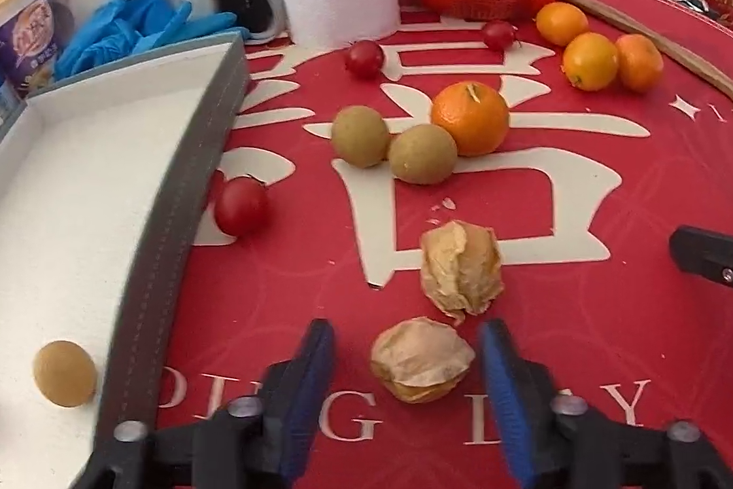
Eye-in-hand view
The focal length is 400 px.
estimated width of the husked fruit: 26 mm
range the cherry tomato @ (242, 204) to the husked fruit @ (420, 359): 91 mm
Euclidean the long grey-walled tray @ (165, 241)–the orange @ (471, 116): 131 mm
further back: the long grey-walled tray or the orange: the orange
